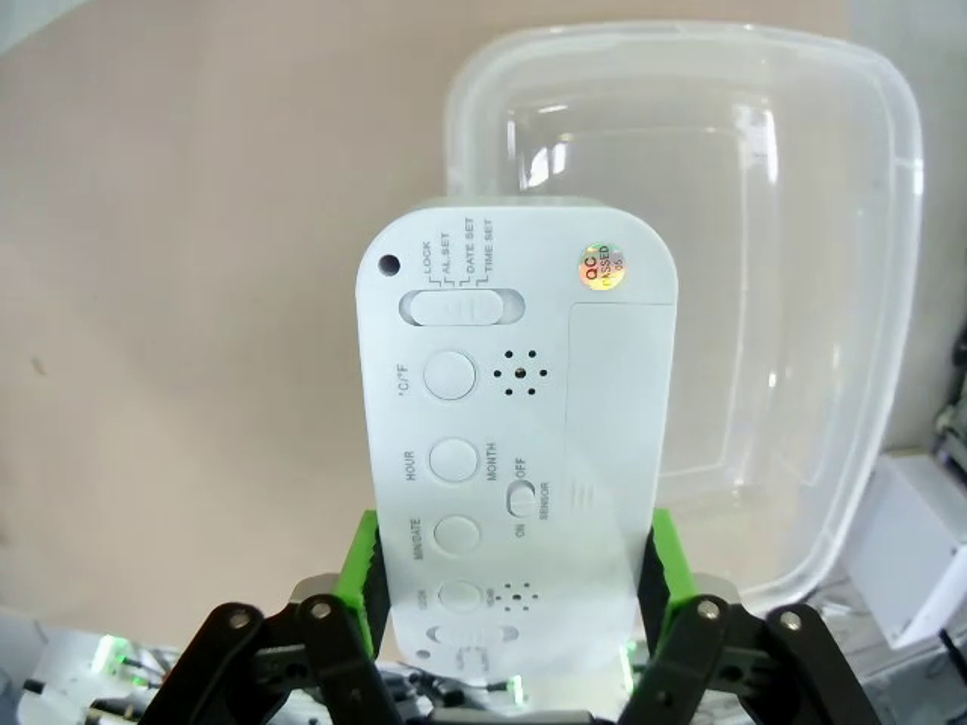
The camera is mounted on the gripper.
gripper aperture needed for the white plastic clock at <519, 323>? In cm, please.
The true width of the white plastic clock at <519, 323> is 6.2 cm.
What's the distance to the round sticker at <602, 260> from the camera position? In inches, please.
The distance between the lens and the round sticker at <602, 260> is 3.9 in.
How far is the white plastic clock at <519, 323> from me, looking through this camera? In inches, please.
In camera coordinates, the white plastic clock at <519, 323> has a depth of 4.1 in.
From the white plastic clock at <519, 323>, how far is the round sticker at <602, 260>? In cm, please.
Measured point to point, the white plastic clock at <519, 323> and the round sticker at <602, 260> are 2.0 cm apart.
